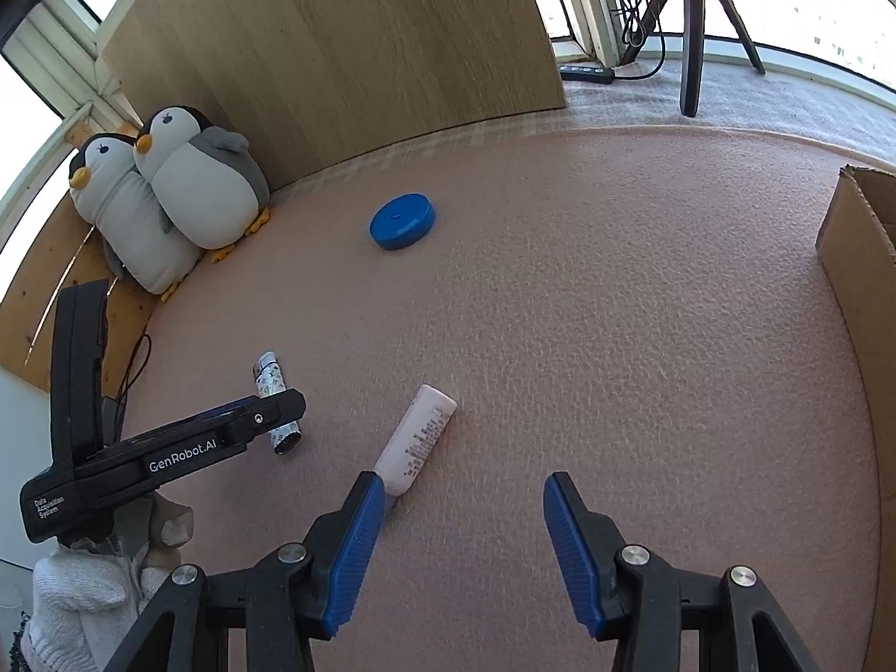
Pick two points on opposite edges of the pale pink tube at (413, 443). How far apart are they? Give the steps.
Physical size: about 2.1 cm
Opposite edges: (393, 432), (430, 453)
Apparent size = sqrt((430 - 393)^2 + (453 - 432)^2) = 43 px
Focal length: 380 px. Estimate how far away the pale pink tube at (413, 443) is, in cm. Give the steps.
Distance from the camera = focal length * physical size / apparent size = 380 * 2.1 / 43 = 18.6 cm
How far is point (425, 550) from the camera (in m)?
0.170
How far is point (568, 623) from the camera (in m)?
0.133
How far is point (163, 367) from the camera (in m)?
0.363
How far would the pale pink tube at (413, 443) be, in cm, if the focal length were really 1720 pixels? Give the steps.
Distance from the camera = focal length * physical size / apparent size = 1720 * 2.1 / 43 = 84.0 cm
